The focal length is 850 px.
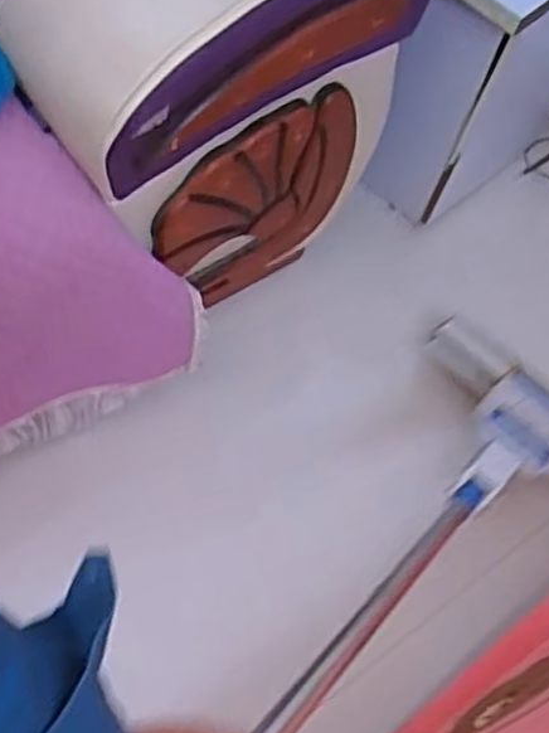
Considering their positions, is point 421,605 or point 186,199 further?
point 421,605

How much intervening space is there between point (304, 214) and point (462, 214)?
1.483ft

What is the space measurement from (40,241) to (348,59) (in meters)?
0.42

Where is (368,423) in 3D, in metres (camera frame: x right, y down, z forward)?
(0.141, 0.088, 1.284)

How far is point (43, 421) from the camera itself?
3.691 ft

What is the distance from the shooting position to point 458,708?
954 mm

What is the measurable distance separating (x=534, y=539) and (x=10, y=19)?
92.8cm

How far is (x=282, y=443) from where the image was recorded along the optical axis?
132.3cm

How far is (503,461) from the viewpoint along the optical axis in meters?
1.00

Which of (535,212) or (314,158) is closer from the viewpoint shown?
(314,158)

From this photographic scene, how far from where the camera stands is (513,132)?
1513 millimetres

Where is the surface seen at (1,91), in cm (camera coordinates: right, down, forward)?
(-29.4, -29.5, 92.1)

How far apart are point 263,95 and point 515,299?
748mm

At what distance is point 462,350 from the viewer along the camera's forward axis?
1.25 metres

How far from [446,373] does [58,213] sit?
619 millimetres

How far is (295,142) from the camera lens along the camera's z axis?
106.4 cm

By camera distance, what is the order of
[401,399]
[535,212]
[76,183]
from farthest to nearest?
[535,212] > [401,399] > [76,183]

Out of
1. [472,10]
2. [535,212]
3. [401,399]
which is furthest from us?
[535,212]

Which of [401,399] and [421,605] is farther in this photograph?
[401,399]

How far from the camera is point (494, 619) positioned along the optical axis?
1.12 m

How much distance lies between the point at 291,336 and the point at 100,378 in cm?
45.5

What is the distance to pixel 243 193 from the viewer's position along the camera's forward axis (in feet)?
3.52

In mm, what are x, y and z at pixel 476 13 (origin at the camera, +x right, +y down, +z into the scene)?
(248, -433, 1086)
